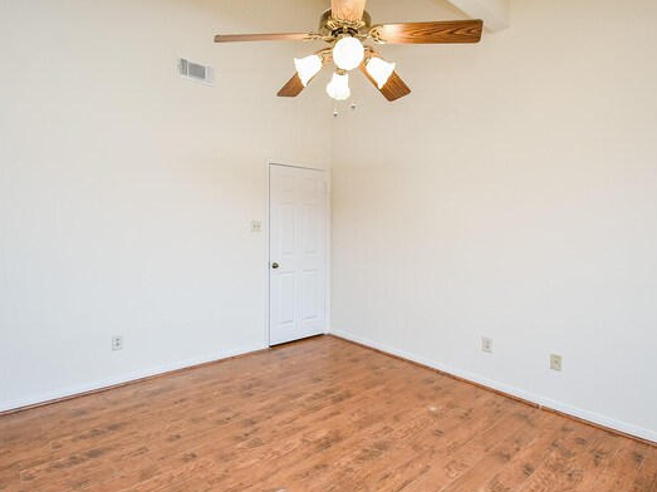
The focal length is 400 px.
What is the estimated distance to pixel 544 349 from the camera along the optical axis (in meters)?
3.06

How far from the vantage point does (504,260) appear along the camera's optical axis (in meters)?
3.26

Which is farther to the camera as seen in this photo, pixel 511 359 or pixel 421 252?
pixel 421 252

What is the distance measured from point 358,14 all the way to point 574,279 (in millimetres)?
2347

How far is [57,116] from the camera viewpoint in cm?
298

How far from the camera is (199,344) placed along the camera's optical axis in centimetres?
384

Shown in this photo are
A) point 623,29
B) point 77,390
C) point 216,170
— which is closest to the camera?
point 623,29

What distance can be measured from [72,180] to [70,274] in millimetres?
720

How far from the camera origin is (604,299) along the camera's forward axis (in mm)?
2748

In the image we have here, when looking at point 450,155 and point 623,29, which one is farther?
point 450,155

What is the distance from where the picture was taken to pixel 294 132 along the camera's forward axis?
4.43m

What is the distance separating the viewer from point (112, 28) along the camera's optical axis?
3184 millimetres

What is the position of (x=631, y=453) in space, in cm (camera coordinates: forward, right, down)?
(245, 188, 129)

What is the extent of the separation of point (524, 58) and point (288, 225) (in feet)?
8.85

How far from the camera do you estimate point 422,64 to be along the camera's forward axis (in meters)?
3.80

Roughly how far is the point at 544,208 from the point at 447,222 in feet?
2.78

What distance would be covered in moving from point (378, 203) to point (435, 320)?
135 centimetres

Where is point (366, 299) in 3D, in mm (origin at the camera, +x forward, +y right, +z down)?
(4480, 426, 600)

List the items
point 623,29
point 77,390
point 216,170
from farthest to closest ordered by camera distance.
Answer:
point 216,170, point 77,390, point 623,29

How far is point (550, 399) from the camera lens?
9.89 ft

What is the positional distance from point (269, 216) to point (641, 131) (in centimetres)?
320

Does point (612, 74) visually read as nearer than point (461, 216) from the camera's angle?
Yes

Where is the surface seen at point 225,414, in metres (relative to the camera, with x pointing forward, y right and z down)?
(2.88, -0.74, 1.22)
